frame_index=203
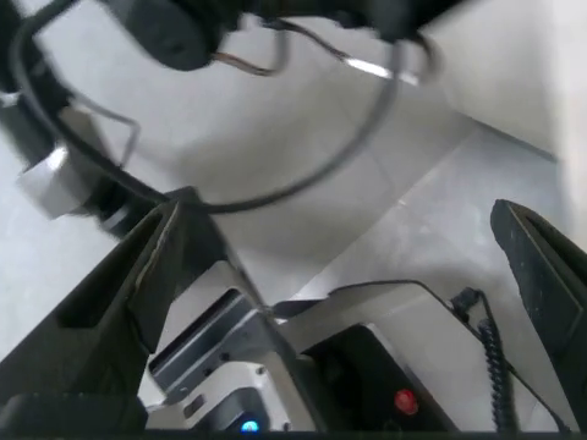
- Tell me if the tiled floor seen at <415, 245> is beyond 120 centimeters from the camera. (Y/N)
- N
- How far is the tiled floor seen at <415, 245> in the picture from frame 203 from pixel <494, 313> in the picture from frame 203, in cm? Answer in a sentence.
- The Euclidean distance from the tiled floor seen at <415, 245> in the picture from frame 203 to pixel <494, 313> in the picture from frame 203 measures 22.7 centimeters.
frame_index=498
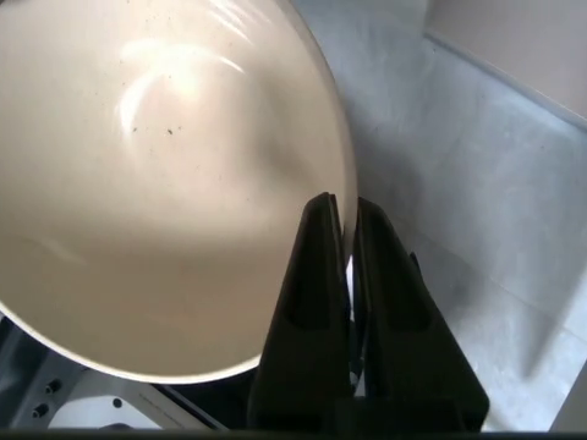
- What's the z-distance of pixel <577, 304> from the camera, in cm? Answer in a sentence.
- Pixel <577, 304> is at a depth of 63.3 centimeters.
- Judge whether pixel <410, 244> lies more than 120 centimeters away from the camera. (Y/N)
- N
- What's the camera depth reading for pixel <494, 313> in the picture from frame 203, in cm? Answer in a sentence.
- Pixel <494, 313> in the picture from frame 203 sits 71.8 centimeters from the camera.
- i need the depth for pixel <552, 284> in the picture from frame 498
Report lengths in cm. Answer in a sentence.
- The image puts pixel <552, 284> in the picture from frame 498 at a depth of 64.1 centimeters.
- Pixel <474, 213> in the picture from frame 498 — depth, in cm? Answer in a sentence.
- Pixel <474, 213> in the picture from frame 498 is at a depth of 65.8 centimeters.
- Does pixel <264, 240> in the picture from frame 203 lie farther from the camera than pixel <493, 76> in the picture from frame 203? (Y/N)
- Y
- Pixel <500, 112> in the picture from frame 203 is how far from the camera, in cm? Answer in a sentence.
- Pixel <500, 112> in the picture from frame 203 has a depth from the camera of 72.1 centimeters.
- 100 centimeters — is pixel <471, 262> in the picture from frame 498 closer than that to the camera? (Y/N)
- Y
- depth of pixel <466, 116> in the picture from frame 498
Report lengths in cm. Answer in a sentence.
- Relative to the camera, pixel <466, 116> in the picture from frame 498 sits at a depth of 64.5 centimeters.
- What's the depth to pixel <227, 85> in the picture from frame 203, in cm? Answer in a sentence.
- The estimated depth of pixel <227, 85> in the picture from frame 203 from the camera is 70.1 centimeters.
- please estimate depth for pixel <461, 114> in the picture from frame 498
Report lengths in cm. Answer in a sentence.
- The camera sees pixel <461, 114> in the picture from frame 498 at a depth of 64.7 centimeters.
